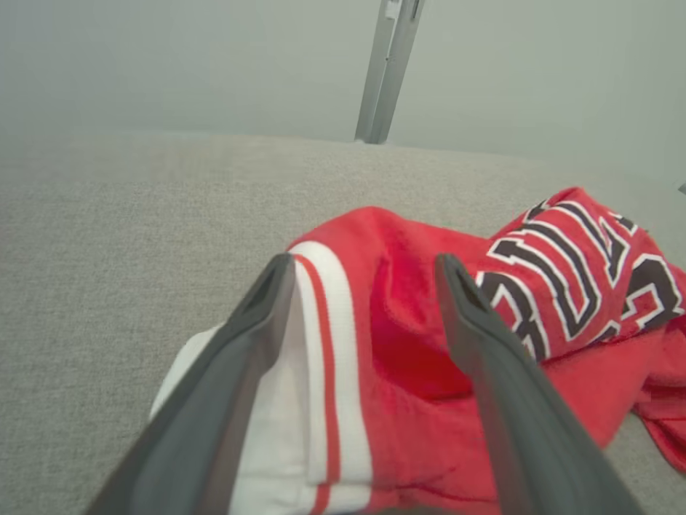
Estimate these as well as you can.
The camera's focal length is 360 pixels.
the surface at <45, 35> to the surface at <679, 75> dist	128.1 centimetres
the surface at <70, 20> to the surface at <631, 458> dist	77.6 centimetres
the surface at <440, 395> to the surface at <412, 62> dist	67.2 centimetres
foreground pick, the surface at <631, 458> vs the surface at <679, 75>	the surface at <631, 458>
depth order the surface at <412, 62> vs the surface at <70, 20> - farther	the surface at <412, 62>
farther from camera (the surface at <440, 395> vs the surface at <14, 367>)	the surface at <14, 367>
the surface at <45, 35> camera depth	49.3 centimetres
